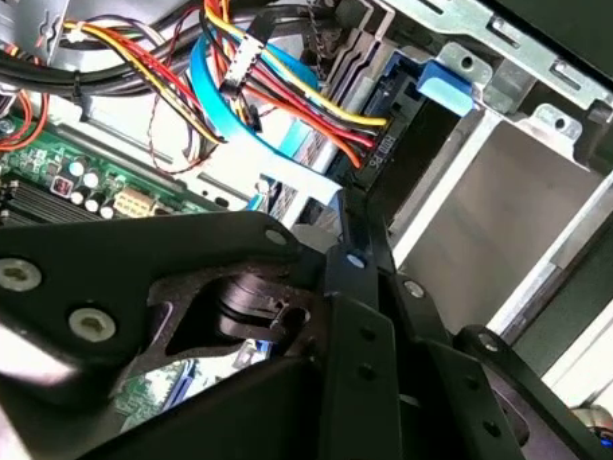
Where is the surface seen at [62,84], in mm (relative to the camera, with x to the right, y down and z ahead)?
(-115, -68, 256)

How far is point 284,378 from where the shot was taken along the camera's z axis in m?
0.087

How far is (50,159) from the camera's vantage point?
314 mm

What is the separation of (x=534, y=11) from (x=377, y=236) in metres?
0.071

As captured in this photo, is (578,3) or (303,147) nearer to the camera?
(578,3)

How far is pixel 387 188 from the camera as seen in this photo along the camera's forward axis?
0.584 feet

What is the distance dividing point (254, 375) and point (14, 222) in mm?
293

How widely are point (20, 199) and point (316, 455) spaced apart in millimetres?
305

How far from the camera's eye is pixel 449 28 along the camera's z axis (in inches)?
5.72

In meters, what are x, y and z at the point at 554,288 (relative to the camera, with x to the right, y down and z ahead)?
(0.083, 0.020, 0.173)

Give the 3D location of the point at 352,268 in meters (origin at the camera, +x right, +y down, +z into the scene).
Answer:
(0.011, 0.009, 0.125)

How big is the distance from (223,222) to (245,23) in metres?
0.152

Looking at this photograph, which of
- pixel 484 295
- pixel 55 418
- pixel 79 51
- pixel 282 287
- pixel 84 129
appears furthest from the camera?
pixel 84 129

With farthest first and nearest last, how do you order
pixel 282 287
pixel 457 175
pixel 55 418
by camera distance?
pixel 457 175
pixel 282 287
pixel 55 418

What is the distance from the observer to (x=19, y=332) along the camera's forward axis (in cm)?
6.5

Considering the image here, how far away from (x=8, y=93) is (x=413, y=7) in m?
0.216

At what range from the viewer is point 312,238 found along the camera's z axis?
13.8 cm

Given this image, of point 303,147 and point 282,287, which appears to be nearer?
point 282,287

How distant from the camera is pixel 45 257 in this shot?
0.077 m

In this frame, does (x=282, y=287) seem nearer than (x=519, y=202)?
Yes

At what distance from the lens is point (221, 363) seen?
372 mm

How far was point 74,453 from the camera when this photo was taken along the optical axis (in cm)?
6.8
